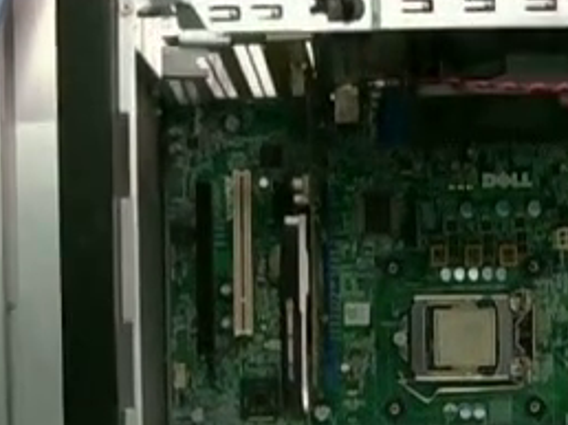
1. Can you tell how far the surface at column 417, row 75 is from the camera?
338 mm
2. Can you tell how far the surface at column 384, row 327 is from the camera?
455 mm
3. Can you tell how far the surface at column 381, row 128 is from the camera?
461 mm
